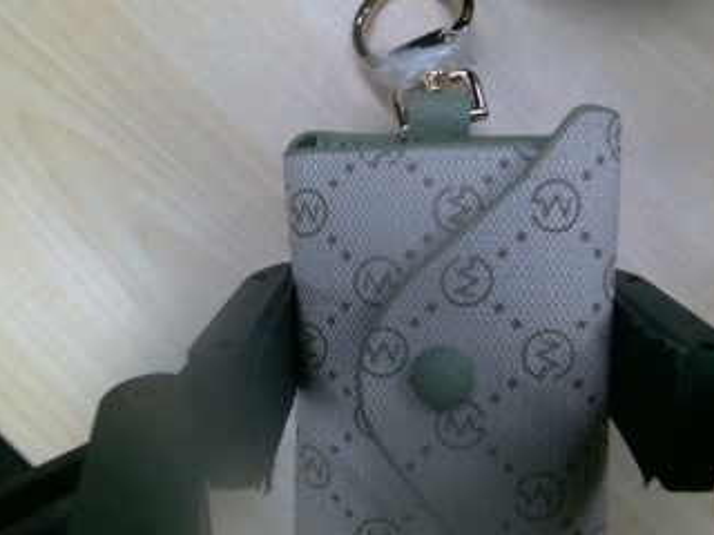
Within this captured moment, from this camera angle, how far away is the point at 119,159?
129 millimetres

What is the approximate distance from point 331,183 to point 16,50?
105 millimetres

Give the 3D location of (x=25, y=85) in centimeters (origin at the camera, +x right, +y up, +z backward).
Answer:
(-8.5, 4.7, -13.1)

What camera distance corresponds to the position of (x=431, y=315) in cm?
7.7

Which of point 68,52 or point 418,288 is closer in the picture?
point 418,288

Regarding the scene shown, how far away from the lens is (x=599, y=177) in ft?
0.237

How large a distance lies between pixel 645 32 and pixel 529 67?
1.07 inches

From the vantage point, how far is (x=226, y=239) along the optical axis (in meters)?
0.127

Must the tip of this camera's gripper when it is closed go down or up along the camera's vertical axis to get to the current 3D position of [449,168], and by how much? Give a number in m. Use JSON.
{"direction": "up", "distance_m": 0.022}

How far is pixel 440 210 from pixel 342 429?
0.041 meters

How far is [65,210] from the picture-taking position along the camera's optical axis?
0.133m

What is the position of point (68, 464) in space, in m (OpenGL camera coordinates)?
(-0.036, -0.025, -0.064)

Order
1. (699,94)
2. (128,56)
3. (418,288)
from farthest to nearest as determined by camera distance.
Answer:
(128,56), (699,94), (418,288)

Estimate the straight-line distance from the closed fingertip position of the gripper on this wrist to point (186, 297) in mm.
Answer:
65

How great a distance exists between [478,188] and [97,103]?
0.342 ft

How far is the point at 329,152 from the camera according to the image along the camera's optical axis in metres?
0.079

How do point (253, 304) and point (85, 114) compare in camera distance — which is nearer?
point (253, 304)

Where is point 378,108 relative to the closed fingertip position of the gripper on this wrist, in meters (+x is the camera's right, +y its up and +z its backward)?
(-0.013, 0.045, -0.006)

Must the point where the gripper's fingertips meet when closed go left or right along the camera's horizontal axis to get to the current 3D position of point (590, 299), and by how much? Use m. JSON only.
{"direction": "right", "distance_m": 0.019}

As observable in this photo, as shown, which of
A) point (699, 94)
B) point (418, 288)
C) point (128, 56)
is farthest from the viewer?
point (128, 56)

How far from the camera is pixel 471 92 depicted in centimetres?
11.1

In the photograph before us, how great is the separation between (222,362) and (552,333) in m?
0.050

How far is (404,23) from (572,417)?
0.094 m

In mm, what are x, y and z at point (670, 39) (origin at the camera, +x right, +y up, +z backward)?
(72, 53, -105)

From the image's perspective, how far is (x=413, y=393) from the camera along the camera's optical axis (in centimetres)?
7.9

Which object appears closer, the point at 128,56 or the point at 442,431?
the point at 442,431

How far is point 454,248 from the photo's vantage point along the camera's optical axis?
75 mm
